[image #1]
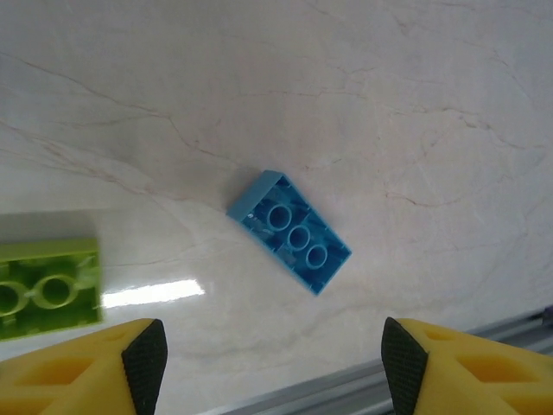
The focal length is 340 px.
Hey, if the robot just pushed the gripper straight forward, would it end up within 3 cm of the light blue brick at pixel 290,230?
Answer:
Yes.
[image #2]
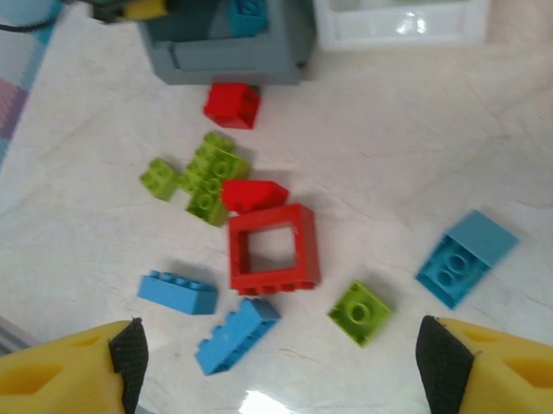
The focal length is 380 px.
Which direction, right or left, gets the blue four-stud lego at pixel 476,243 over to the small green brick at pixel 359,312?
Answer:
Left.
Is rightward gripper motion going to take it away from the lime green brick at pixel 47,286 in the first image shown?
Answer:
Yes.
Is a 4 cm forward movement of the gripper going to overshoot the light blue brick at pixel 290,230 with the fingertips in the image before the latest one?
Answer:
No.
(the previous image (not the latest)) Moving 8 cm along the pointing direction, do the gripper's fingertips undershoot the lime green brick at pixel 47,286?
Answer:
No.
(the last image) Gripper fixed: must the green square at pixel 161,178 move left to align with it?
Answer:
No.
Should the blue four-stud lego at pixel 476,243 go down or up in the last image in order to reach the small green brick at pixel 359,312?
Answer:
Down.
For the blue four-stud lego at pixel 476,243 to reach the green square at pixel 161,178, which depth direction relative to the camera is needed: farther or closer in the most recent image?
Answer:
Farther.
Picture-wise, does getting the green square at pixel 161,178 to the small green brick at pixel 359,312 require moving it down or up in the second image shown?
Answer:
Down.
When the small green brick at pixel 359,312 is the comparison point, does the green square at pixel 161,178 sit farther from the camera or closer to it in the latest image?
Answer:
Farther.
